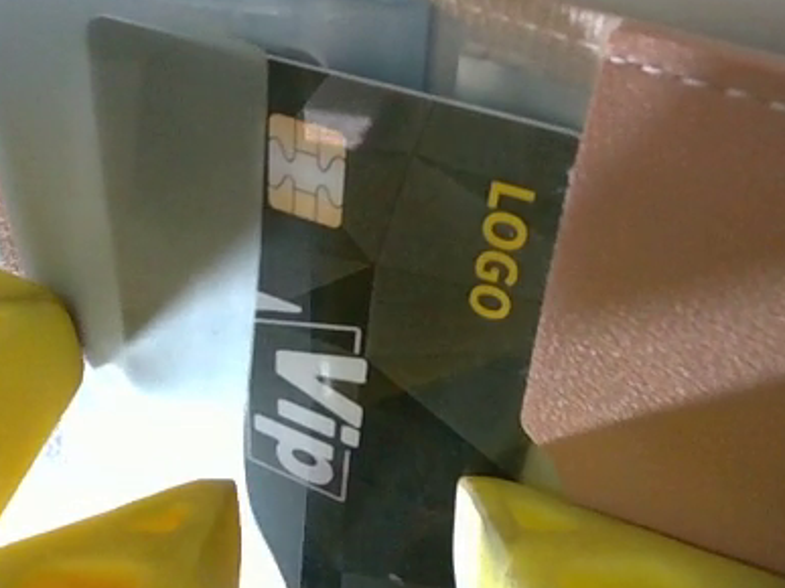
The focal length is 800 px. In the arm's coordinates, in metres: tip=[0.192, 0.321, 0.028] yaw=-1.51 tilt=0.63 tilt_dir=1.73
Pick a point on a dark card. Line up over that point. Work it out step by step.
Dark card: pixel (384, 335)
Where the gripper would land: (377, 488)
Offset right in the image ~ 0.000 m
Offset up in the image ~ 0.024 m
Image right, in the arm's axes = (cos(yaw), sin(yaw)) = (cos(-1.51), sin(-1.51)) = (0.061, -0.998)
Image up, in the arm's axes = (-sin(yaw), cos(yaw)) = (0.998, 0.061)
Move = offset right * image right + offset up * image up = 0.000 * (0.061, -0.998) + 0.024 * (0.998, 0.061) = (0.024, 0.001) m
Goal = tip + move = (0.192, 0.321) + (0.024, 0.001) = (0.216, 0.322) m
Distance to move = sqrt(0.024**2 + 0.001**2) = 0.024 m
Already lined up (within 0.02 m)? 0.024 >= 0.02, so no
